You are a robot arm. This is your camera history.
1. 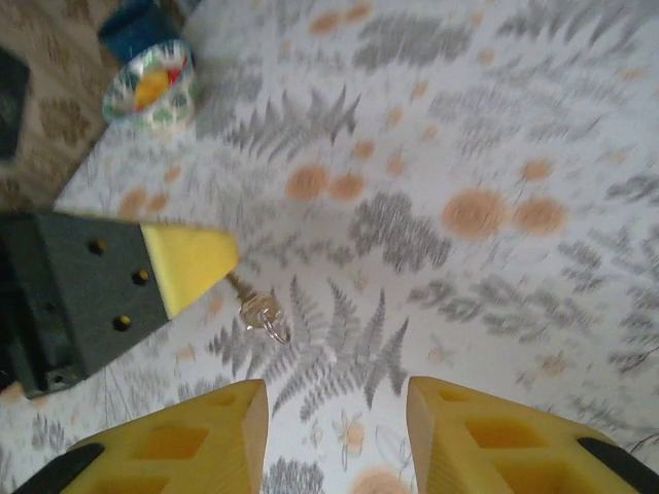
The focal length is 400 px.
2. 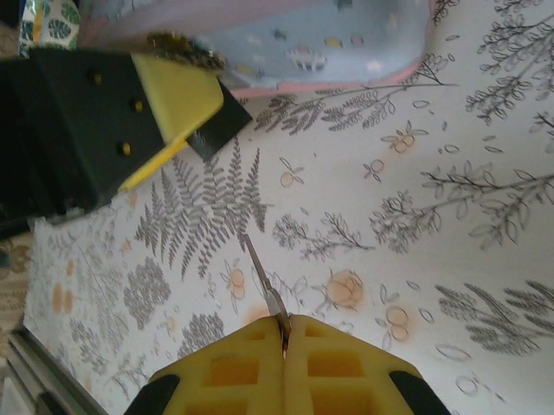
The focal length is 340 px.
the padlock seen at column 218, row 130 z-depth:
0.159 m.
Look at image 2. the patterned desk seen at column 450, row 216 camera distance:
0.127 m.
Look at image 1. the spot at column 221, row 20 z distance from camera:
0.585 m.
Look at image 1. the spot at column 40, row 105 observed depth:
0.547 m.
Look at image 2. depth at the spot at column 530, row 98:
0.114 m.
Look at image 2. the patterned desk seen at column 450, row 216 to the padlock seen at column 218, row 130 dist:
0.107 m.
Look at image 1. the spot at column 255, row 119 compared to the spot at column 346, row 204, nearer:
The spot at column 346, row 204.
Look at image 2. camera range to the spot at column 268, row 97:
0.198 m.
